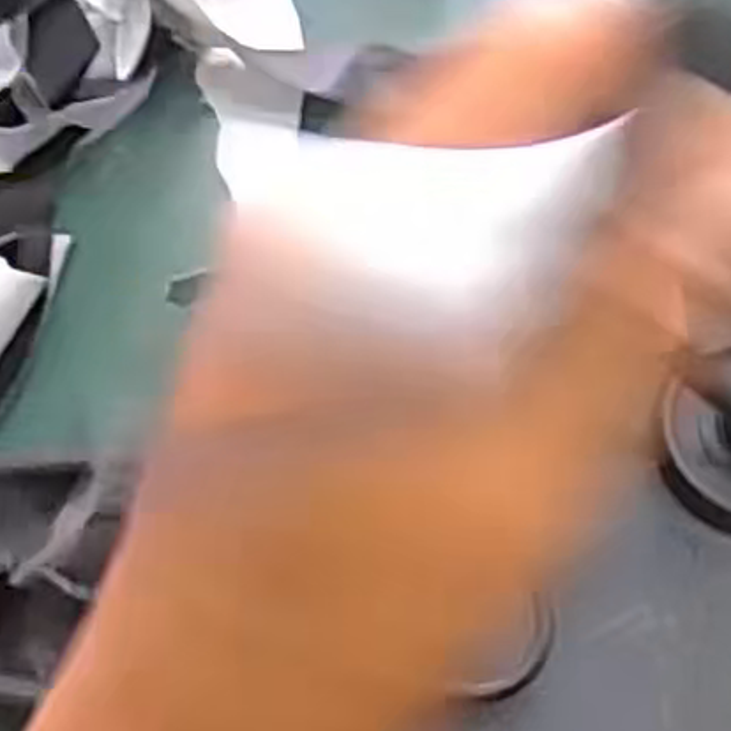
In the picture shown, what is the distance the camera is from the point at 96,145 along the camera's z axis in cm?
34.9

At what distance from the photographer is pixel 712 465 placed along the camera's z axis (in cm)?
25.7

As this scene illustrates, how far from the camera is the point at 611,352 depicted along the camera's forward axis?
0.149m

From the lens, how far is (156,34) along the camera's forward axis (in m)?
0.357

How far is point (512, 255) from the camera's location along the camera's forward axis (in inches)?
4.69

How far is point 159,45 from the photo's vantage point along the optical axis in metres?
0.358
